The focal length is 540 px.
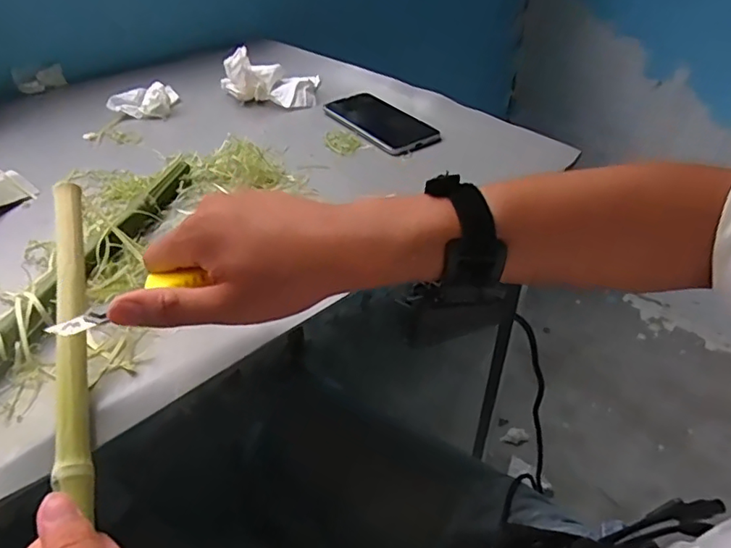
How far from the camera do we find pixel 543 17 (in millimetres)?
1425

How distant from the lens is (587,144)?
5.221 feet

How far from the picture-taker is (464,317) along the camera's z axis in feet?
1.134

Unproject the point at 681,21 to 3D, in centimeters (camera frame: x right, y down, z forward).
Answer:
(70.8, -56.7, 121.4)

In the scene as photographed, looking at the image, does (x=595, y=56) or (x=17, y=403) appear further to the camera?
(x=595, y=56)

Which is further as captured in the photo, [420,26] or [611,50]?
[420,26]

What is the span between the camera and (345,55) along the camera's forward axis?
1854 millimetres

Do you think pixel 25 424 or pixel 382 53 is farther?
pixel 382 53

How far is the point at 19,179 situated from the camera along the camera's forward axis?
55.0cm

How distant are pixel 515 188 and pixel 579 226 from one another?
43 millimetres

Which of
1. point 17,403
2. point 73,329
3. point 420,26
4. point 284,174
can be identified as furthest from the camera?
point 420,26

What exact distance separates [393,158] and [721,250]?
364 millimetres

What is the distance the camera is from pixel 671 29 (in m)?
1.242

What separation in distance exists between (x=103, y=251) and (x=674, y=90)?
1.423 meters

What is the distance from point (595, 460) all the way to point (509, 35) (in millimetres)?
1149

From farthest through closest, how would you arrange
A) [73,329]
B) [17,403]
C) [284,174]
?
[284,174]
[17,403]
[73,329]

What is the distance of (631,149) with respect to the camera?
1.535 meters

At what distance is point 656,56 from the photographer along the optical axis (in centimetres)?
133.2

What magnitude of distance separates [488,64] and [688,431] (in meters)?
1.140

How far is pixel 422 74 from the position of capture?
72.42 inches

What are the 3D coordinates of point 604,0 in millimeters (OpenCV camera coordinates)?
(556, -638, 1259)

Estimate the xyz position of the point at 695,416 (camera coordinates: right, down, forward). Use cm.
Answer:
(77.4, 33.4, 128.1)

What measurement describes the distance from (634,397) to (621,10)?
91.4 cm
